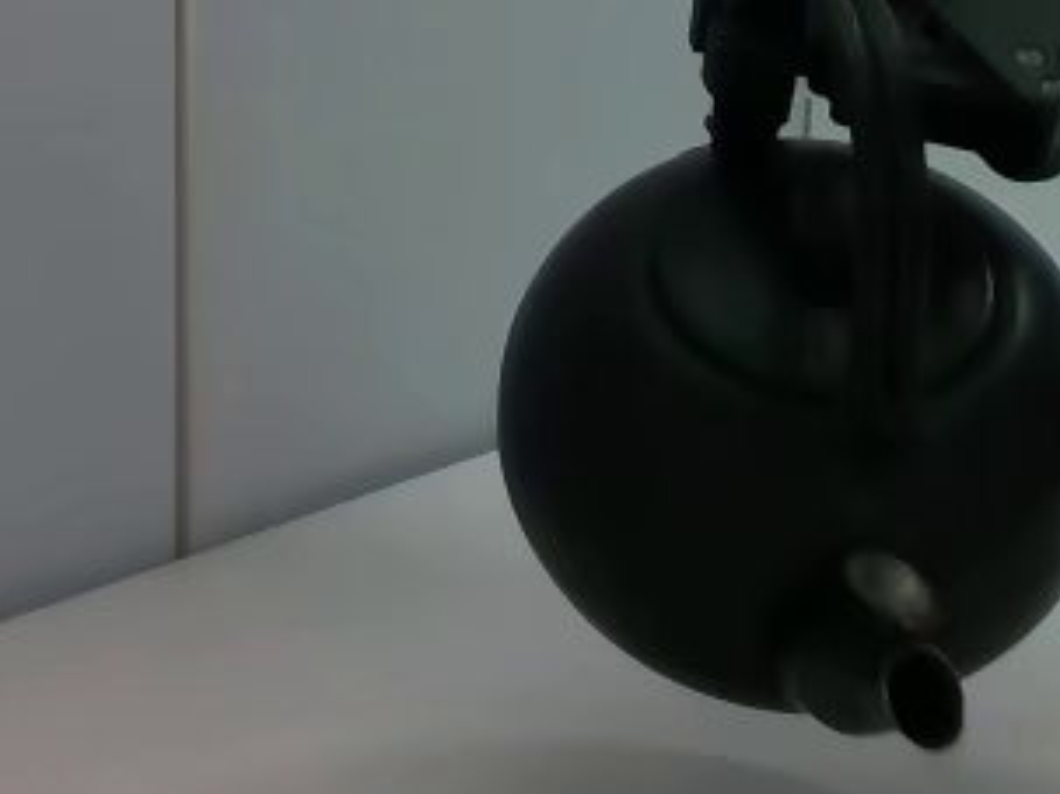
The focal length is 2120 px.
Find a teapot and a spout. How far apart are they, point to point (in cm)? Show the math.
Teapot: at (795, 421), depth ≈ 39.1 cm
Spout: at (900, 683), depth ≈ 36.8 cm
Gap across the image ≈ 4.5 cm
Depth gap = 39.1 − 36.8 = 2.3 cm
Distance = √(gap across the image² + depth gap²) = √(4.5² + 2.3²) = 5.1 cm
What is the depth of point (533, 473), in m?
0.418
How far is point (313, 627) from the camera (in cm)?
60.0
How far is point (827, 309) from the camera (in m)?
0.404
